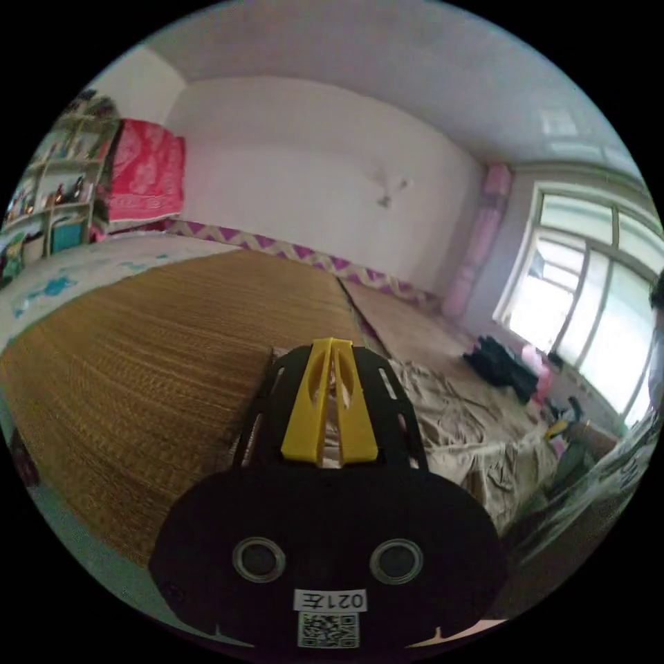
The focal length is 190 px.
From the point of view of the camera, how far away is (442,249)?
2122mm

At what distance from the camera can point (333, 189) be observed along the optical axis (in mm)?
1690

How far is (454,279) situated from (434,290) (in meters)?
0.346

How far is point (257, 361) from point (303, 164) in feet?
6.927

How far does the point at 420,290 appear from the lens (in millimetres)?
2375

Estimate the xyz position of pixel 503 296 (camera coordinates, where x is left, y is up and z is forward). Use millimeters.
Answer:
(-1883, 461, 1664)

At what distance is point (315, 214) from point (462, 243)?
191.2 cm

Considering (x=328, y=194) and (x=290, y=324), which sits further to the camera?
(x=328, y=194)

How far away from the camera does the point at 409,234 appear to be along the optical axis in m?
2.012

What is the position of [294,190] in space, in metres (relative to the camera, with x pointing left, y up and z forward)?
(0.424, 1.509, 1.642)

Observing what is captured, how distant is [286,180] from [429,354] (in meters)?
2.056

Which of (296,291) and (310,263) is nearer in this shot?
(296,291)

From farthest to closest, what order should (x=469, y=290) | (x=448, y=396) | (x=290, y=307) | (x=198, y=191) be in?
(x=469, y=290) > (x=198, y=191) > (x=290, y=307) > (x=448, y=396)

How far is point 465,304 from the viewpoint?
212.3cm

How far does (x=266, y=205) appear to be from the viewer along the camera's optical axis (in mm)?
1673

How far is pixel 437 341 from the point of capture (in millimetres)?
1190

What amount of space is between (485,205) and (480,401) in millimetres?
2627

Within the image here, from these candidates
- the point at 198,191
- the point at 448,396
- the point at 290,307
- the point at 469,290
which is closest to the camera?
the point at 448,396

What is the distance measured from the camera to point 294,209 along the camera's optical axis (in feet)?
5.733

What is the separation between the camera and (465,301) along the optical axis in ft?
6.928

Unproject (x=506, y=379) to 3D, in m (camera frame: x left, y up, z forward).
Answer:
(-0.904, -0.220, 0.776)

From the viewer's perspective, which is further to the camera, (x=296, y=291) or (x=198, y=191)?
(x=198, y=191)

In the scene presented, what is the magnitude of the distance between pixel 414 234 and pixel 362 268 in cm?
76.8
